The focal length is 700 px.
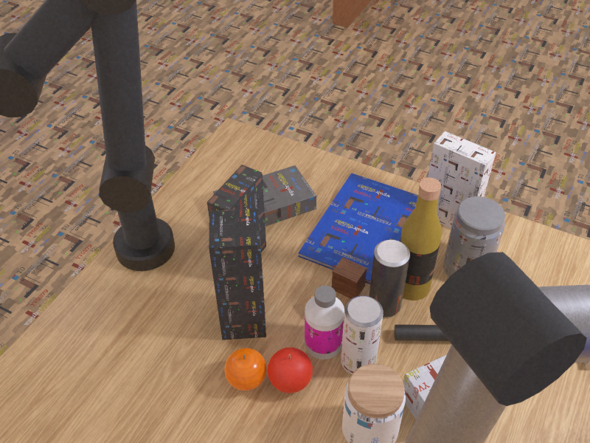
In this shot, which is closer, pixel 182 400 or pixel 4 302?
pixel 182 400

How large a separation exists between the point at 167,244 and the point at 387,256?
15.11 inches

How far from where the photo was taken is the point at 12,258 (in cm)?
202.4

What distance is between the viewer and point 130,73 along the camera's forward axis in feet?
3.040

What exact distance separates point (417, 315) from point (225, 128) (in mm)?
583

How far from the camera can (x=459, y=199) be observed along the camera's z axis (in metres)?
1.188

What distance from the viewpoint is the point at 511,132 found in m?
2.398

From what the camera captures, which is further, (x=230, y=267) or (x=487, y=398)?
(x=230, y=267)

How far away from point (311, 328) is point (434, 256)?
221 millimetres

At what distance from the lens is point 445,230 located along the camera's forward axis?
1.243 m

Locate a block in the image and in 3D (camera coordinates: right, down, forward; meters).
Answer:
(349, 278), at (0.086, 0.091, 1.109)

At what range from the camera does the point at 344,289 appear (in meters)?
1.133

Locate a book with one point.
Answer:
(358, 223)

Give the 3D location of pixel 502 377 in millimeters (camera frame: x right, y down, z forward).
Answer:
(115, 86, 387)

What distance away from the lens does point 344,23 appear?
2856 mm

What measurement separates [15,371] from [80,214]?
1145mm

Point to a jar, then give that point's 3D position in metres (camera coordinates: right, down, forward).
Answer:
[373,405], at (0.099, 0.233, 0.883)

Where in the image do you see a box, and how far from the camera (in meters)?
[237,272], 0.971 meters

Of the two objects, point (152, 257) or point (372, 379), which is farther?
point (152, 257)

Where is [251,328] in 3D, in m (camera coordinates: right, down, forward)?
(-0.066, 0.163, 1.069)

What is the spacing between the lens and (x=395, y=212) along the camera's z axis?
49.66 inches
